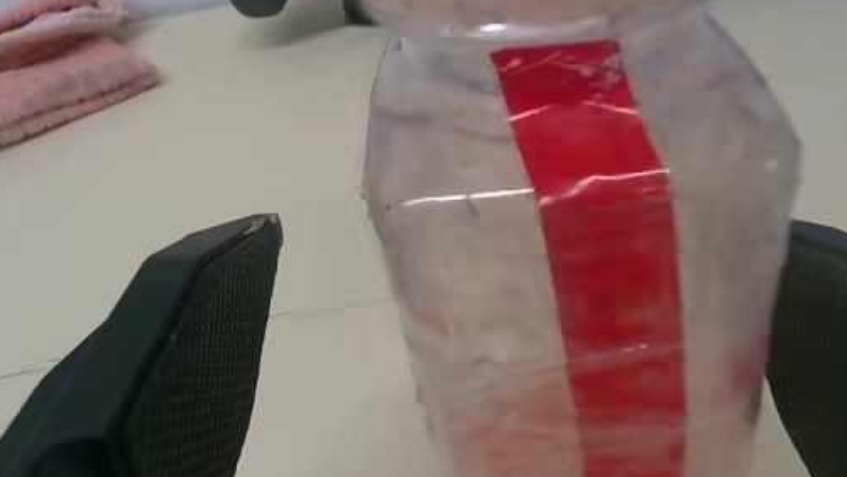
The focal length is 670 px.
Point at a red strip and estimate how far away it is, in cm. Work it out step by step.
Location: (597, 173)
Endpoints: (560, 318), (678, 296)
Size in pixels = sqrt((678 - 560)^2 + (318 - 296)^2) = 120 px
True size ≈ 1.3 cm
Depth = focal length * true size / size in pixels = 670 * 1.3 / 120 = 7.3 cm
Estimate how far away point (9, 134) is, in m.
0.381
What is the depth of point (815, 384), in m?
0.075
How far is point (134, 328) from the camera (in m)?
0.065
